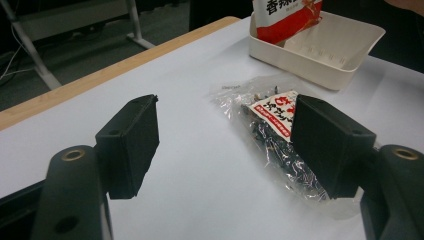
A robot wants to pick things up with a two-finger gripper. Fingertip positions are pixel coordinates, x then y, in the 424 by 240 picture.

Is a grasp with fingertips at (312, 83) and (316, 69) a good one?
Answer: Yes

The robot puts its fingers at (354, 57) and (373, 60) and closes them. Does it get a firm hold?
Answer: Yes

